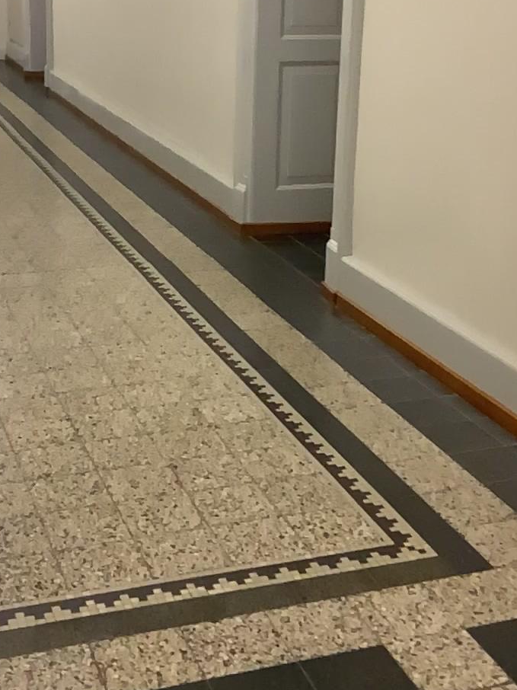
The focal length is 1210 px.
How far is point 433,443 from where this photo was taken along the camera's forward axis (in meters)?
3.68

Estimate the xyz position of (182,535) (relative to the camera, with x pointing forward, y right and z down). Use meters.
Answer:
(3.12, -0.19, 0.47)

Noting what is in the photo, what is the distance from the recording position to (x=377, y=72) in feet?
14.8

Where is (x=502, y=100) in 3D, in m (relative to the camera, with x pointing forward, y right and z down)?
(3.74, 0.77, -0.76)

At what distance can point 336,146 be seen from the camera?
16.0 feet

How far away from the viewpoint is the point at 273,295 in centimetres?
496

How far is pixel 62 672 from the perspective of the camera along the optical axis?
256 centimetres

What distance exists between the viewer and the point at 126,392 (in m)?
3.98

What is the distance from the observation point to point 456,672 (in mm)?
2602

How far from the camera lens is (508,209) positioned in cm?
379

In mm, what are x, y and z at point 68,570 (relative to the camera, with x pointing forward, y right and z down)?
(2944, -449, 526)

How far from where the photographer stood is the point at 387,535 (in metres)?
3.14
